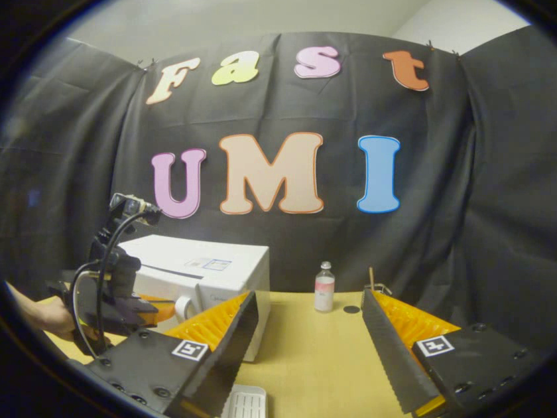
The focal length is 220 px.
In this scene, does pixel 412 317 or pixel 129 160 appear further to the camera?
pixel 129 160

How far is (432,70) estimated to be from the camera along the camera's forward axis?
0.553 metres

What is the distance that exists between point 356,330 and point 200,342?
1.853 feet

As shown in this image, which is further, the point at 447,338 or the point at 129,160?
the point at 129,160

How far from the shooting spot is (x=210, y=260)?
0.446 metres

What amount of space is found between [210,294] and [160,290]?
4.55 inches

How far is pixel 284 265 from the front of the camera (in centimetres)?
74.0

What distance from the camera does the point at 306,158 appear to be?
2.286 ft

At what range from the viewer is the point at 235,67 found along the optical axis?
73.0 centimetres

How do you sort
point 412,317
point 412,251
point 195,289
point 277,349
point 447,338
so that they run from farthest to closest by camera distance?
point 412,251 → point 277,349 → point 195,289 → point 412,317 → point 447,338

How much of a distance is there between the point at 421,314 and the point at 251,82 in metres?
0.931

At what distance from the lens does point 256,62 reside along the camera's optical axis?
2.345ft

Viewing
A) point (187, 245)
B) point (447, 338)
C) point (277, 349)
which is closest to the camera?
point (447, 338)

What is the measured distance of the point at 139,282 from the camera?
13.72 inches

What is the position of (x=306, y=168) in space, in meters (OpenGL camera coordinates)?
(0.094, 0.154, -0.699)

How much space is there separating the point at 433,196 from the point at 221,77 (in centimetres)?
102.9

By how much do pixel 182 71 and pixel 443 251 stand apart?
1.522 meters

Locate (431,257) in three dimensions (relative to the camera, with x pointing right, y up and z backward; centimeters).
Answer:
(59.3, -22.3, -65.6)

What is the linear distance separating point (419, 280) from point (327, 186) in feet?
1.935

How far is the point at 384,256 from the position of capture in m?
0.681

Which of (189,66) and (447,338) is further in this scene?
(189,66)

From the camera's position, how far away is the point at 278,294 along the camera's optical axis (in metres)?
0.723

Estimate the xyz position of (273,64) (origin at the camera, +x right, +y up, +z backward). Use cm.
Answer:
(-4.9, 68.9, -69.8)
